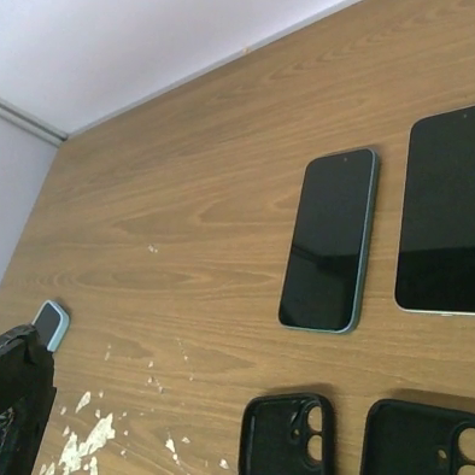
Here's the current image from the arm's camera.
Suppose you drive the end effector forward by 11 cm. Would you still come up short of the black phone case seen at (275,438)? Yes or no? yes
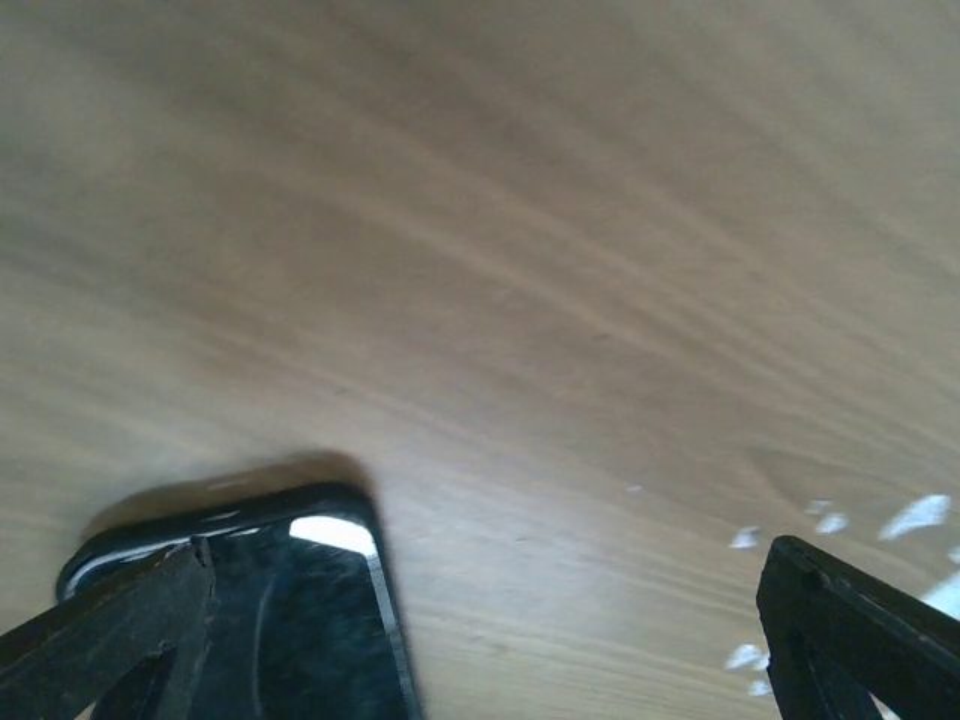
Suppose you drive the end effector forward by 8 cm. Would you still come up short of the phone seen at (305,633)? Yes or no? no
